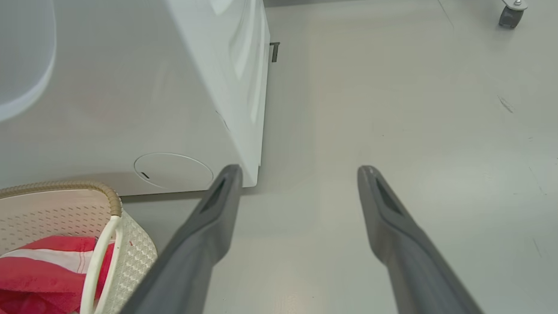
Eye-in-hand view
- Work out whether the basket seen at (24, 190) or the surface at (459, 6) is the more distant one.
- The surface at (459, 6)
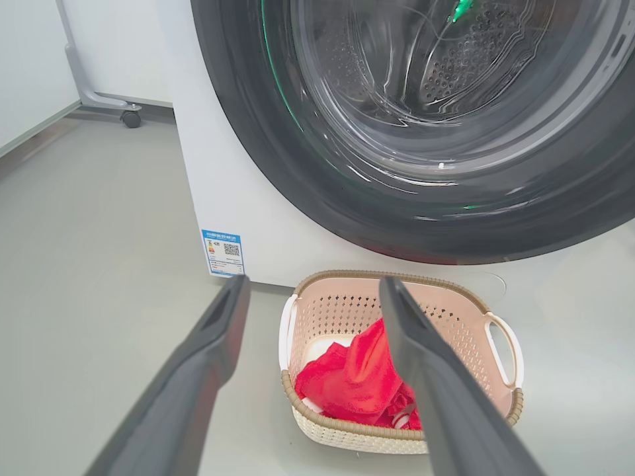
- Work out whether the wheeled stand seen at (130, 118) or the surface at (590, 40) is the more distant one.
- The wheeled stand seen at (130, 118)
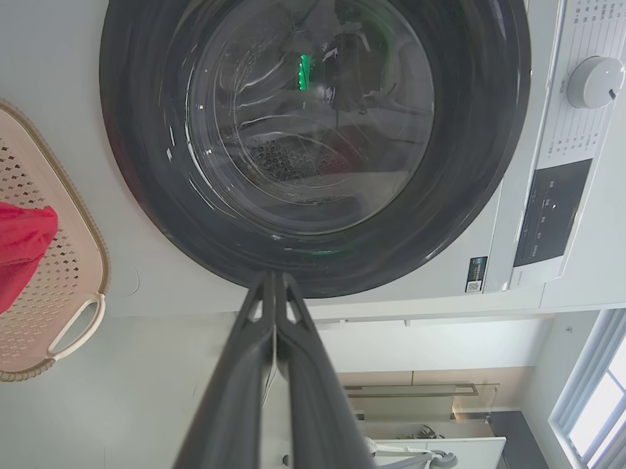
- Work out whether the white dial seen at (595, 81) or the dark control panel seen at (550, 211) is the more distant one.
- The dark control panel
